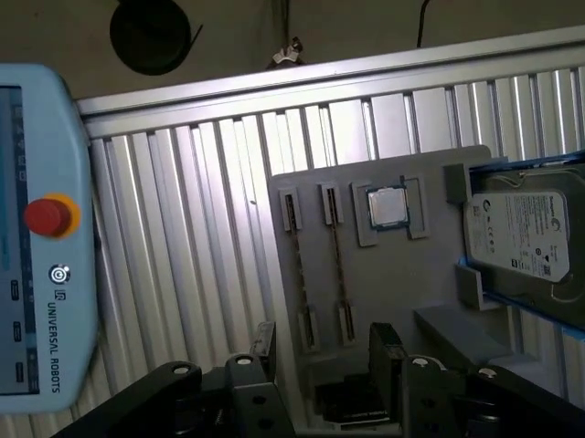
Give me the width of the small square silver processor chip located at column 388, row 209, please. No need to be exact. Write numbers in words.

Thirty-four millimetres.

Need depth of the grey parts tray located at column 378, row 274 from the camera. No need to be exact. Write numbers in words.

Three hundred thirty-four millimetres.

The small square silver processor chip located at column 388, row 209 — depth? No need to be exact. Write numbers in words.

Three hundred nineteen millimetres.

